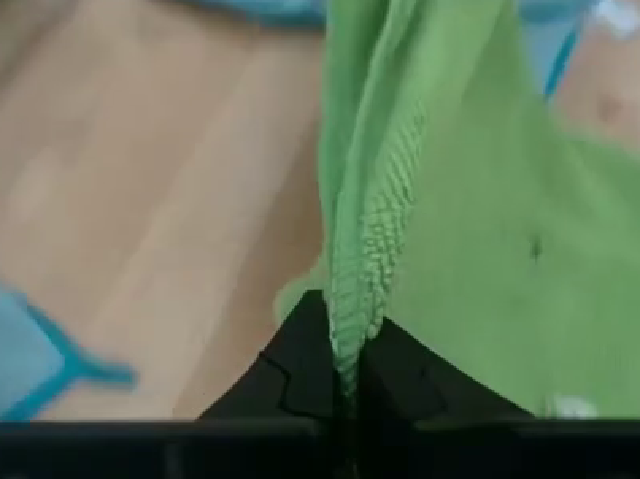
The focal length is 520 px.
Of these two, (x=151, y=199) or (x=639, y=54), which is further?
(x=639, y=54)

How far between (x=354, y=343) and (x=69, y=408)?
0.16m

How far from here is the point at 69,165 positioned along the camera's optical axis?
23.5 centimetres

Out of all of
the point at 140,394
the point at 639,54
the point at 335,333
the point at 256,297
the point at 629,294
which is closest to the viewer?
the point at 335,333

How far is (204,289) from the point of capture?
0.23 m

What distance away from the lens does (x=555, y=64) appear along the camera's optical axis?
334 millimetres

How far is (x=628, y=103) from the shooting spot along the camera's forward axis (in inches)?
13.54

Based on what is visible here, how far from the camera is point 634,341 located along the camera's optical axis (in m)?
0.27

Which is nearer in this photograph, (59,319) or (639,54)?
(59,319)

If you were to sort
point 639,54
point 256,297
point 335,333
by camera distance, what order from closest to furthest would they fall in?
1. point 335,333
2. point 256,297
3. point 639,54

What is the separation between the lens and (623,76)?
0.35m

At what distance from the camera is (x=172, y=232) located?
0.23 meters

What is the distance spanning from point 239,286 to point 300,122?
98mm

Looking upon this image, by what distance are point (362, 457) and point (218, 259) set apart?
0.17m

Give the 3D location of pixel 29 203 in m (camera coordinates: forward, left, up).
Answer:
(0.223, 0.132, 0.016)

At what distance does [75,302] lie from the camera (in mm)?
213

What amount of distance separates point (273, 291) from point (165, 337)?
0.171ft

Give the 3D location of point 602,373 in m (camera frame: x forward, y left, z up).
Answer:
(0.255, -0.134, -0.064)

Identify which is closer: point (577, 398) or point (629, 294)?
point (577, 398)

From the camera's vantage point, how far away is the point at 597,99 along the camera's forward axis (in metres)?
0.34

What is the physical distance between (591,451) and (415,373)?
0.04 metres

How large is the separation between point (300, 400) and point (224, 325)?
169mm

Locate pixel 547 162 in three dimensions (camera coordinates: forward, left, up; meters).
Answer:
(0.275, -0.118, 0.040)
